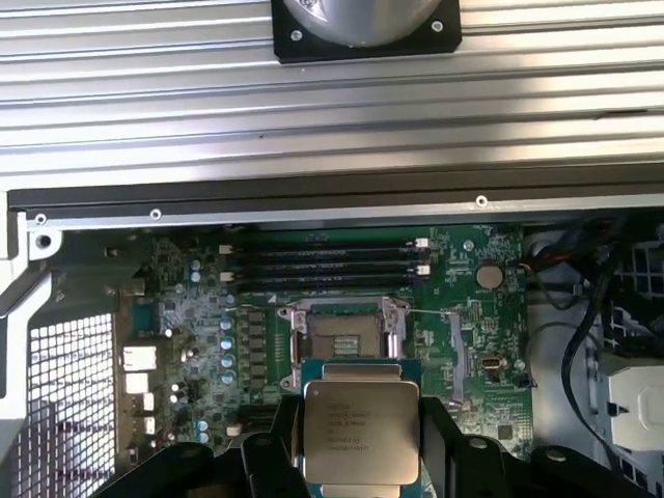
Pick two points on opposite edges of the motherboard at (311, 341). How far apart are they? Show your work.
True size ≈ 28.5 cm
Endpoints: (160, 342), (526, 340)
Size in pixels = sqrt((526 - 160)^2 + (342 - 340)^2) = 366 px
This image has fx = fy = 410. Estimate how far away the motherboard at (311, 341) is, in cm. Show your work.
Distance from the camera = focal length * true size / size in pixels = 410 * 28.5 / 366 = 31.9 cm
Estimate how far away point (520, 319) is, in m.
0.320
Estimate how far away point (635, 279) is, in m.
0.286
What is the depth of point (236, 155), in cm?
35.3
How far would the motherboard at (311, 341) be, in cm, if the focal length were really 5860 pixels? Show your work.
Distance from the camera = focal length * true size / size in pixels = 5860 * 28.5 / 366 = 456.3 cm
